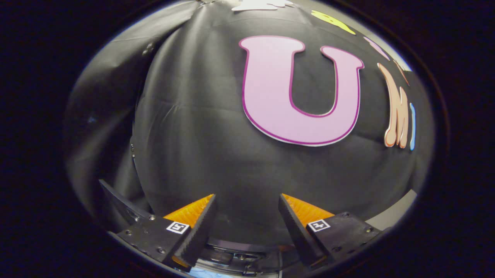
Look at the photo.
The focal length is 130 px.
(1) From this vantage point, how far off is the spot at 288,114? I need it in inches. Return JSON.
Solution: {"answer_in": 9.6}
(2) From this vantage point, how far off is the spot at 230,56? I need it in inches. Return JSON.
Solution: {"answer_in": 9.0}
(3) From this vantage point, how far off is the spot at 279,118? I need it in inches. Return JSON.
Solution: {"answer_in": 9.7}
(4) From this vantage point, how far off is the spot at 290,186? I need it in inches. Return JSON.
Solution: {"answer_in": 10.6}
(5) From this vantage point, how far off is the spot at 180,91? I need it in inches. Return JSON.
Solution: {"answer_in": 9.6}
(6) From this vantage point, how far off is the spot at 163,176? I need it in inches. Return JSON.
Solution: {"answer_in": 10.2}
